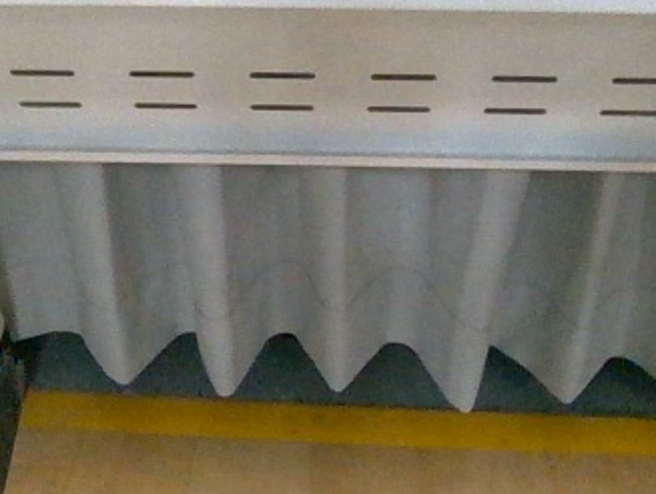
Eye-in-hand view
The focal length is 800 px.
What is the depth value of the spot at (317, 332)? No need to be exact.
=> 0.80 meters
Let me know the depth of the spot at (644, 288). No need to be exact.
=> 0.80 meters
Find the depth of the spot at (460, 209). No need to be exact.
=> 0.72 meters
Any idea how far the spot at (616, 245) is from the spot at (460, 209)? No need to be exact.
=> 0.17 meters
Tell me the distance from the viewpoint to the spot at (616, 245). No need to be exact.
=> 0.78 meters
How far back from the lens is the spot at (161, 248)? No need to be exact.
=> 0.77 meters
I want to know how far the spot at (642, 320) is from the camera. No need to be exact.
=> 0.81 meters
